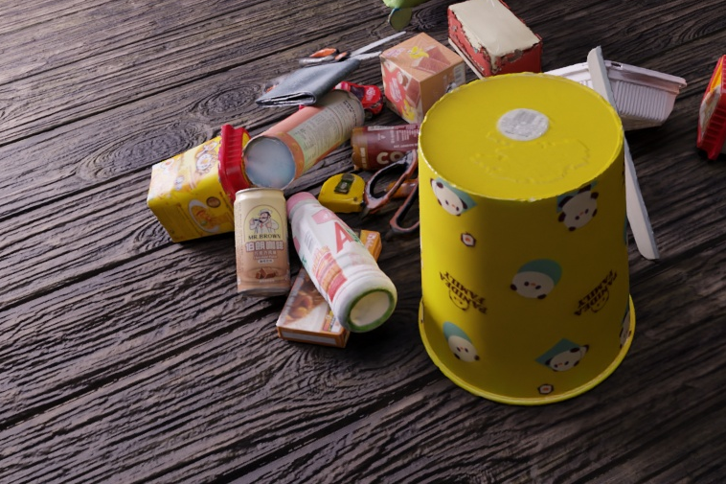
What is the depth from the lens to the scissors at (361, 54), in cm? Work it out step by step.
Opposite edges: (266, 89), (406, 35)
Real span parallel to the image plane ≈ 21.5 cm
Span in pixels = √((406 - 266)² + (89 - 35)²) = 150 px
Focal length ≈ 880 px
Distance from the camera = focal length × real span / span in pixels = 880 × 21.5 / 150 = 126.1 cm
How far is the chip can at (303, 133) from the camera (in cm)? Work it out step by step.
Opposite edges: (246, 176), (361, 104)
Real span parallel to the image plane ≈ 16.9 cm
Span in pixels = √((361 - 246)² + (176 - 104)²) = 136 px
Distance from the camera = focal length × real span / span in pixels = 880 × 16.9 / 136 = 109.4 cm
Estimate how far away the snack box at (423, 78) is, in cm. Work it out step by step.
Opposite edges: (388, 104), (450, 49)
Real span parallel to the image plane ≈ 11.4 cm
Span in pixels = √((450 - 388)² + (104 - 49)²) = 83 px
Distance from the camera = focal length × real span / span in pixels = 880 × 11.4 / 83 = 120.9 cm
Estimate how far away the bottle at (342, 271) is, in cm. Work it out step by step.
Opposite edges: (291, 196), (382, 324)
Real span parallel to the image plane ≈ 17.1 cm
Span in pixels = √((382 - 291)² + (324 - 196)²) = 157 px
Distance from the camera = focal length × real span / span in pixels = 880 × 17.1 / 157 = 95.8 cm
